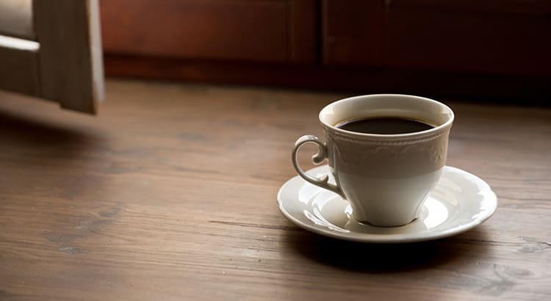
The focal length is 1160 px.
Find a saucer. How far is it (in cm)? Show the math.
Position in the image: (432, 221)
Endpoints: (279, 209), (497, 206)
Size in pixels = sqrt((497 - 279)**2 + (209 - 206)**2) = 218 px
Actual size ~ 14.7 cm
Depth = focal length * actual size / size in pixels = 1160 * 14.7 / 218 = 78.2 cm
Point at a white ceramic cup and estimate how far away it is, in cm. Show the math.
Position in the image: (382, 157)
Endpoints: (300, 175), (447, 141)
Size in pixels = sqrt((447 - 300)**2 + (175 - 141)**2) = 151 px
Actual size ~ 9.8 cm
Depth = focal length * actual size / size in pixels = 1160 * 9.8 / 151 = 75.3 cm
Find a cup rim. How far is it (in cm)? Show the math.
Position in the image: (387, 135)
Endpoints: (318, 117), (453, 119)
Size in pixels = sqrt((453 - 318)**2 + (119 - 117)**2) = 135 px
Actual size ~ 8.7 cm
Depth = focal length * actual size / size in pixels = 1160 * 8.7 / 135 = 74.8 cm
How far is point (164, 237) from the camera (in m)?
0.803
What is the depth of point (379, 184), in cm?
74.2
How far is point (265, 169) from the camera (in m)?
0.929
